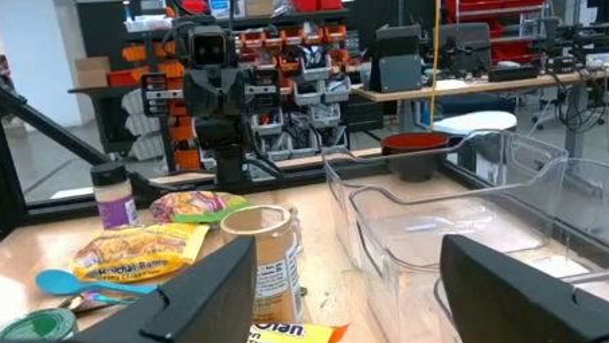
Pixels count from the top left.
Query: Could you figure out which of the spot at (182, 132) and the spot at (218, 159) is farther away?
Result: The spot at (182, 132)
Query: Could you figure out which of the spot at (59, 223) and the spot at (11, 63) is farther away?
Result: The spot at (11, 63)
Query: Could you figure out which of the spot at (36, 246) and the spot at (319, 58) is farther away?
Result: The spot at (319, 58)
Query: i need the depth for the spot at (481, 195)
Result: Around 448 millimeters
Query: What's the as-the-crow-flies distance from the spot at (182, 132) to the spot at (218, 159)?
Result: Around 2042 millimeters
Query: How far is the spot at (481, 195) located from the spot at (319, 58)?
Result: Around 1915 millimeters
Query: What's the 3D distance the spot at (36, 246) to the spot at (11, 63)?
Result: Around 5297 millimeters
